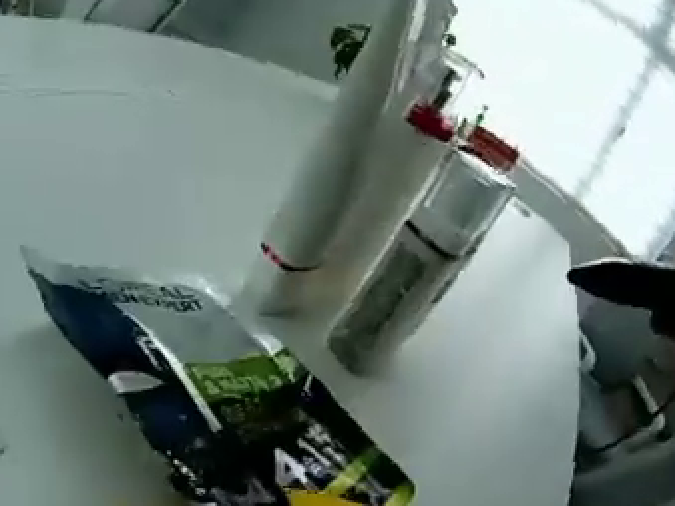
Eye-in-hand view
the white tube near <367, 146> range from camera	184 mm.
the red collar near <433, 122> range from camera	218 mm.
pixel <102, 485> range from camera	104 mm.
